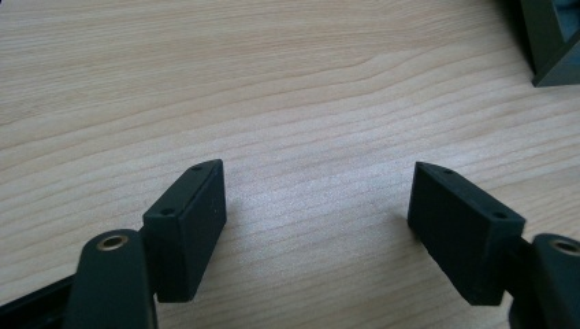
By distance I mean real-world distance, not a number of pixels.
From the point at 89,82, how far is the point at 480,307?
183mm

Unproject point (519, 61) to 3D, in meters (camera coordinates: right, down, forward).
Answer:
(0.117, -0.053, 0.150)

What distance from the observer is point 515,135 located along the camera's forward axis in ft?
0.42

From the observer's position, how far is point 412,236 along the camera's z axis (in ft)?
0.35

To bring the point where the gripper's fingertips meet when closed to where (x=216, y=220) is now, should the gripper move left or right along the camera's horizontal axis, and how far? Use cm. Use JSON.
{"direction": "left", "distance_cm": 3.1}

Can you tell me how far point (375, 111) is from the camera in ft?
0.44

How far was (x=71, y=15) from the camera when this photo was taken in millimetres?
163

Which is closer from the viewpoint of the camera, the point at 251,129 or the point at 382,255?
the point at 382,255

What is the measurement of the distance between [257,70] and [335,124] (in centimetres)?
4.8

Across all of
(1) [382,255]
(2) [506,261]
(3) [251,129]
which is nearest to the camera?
(2) [506,261]

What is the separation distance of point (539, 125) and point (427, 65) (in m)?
0.06

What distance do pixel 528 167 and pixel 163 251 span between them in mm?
140

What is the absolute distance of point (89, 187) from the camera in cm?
11.4

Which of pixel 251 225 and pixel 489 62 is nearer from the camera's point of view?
pixel 251 225

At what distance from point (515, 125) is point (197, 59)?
15.2cm

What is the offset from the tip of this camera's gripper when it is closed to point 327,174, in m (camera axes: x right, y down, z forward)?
(0.005, -0.003, 0.006)

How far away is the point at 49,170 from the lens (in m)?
0.12

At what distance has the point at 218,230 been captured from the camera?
0.292 ft

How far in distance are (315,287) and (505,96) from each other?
0.12m

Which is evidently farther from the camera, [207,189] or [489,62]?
[489,62]

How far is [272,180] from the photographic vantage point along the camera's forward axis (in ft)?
0.39

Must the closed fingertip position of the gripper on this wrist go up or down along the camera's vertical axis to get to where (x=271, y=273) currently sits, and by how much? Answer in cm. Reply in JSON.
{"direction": "down", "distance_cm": 2.9}

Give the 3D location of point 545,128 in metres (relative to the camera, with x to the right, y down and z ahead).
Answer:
(0.114, -0.016, 0.131)

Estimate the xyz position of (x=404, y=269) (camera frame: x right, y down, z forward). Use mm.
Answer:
(39, 36, 102)

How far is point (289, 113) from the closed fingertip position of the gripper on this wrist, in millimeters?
38

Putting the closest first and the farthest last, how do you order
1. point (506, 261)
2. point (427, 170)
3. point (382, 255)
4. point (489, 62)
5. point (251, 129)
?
point (506, 261), point (427, 170), point (382, 255), point (251, 129), point (489, 62)

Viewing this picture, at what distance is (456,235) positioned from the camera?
6.9 cm
